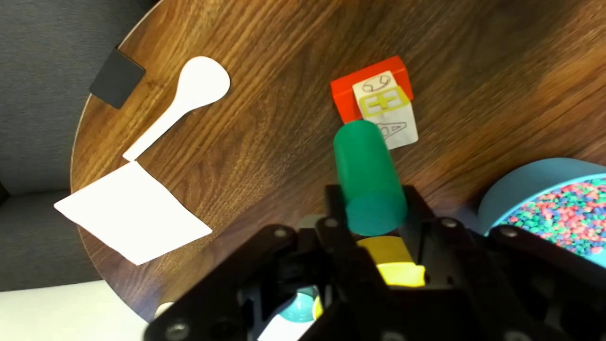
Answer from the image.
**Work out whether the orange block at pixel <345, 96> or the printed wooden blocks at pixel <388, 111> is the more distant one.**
The orange block is farther.

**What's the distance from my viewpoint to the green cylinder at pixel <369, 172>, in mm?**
Its depth is about 162 millimeters.

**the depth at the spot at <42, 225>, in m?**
1.126 meters from the camera.

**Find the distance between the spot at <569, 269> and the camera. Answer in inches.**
4.0 inches or so.

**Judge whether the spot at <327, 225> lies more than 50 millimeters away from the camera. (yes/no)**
Yes.

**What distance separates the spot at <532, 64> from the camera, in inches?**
11.6 inches or so.

